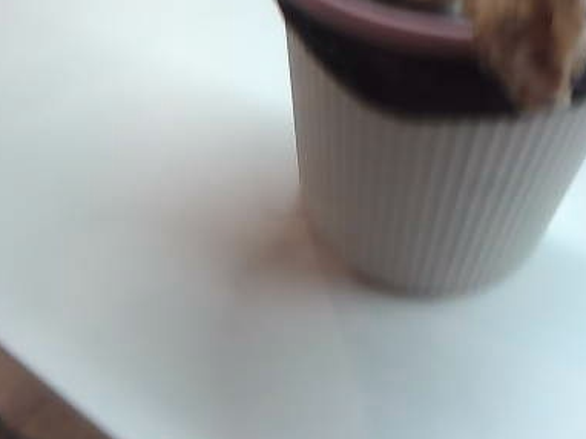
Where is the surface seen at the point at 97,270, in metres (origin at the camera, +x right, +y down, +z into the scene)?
(-0.155, 0.041, 0.545)

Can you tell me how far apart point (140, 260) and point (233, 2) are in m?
0.379

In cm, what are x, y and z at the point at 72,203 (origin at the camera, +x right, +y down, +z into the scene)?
(-19.0, -1.4, 59.2)

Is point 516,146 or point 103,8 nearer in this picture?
point 516,146

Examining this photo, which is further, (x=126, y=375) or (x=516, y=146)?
(x=126, y=375)

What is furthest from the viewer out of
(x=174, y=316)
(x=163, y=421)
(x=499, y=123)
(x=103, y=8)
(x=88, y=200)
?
(x=103, y=8)

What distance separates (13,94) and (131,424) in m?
0.391

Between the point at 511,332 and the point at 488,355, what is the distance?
0.088 feet

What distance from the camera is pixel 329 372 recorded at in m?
0.489

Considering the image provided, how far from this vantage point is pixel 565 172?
0.436 m

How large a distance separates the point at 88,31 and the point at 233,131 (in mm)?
243

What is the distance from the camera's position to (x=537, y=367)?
0.492 m

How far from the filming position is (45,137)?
0.649 m

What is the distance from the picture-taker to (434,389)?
48.1 cm

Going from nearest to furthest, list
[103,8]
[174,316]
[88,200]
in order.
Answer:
1. [174,316]
2. [88,200]
3. [103,8]

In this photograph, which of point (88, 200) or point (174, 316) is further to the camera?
point (88, 200)

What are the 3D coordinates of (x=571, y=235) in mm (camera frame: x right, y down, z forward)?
(217, 12, 566)

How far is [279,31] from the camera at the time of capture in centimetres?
75.5

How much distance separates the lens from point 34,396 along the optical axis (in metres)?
1.295

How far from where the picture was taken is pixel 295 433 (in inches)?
18.12

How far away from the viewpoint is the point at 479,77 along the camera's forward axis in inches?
12.76

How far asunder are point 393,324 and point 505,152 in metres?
0.173

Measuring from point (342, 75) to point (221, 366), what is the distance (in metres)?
0.227
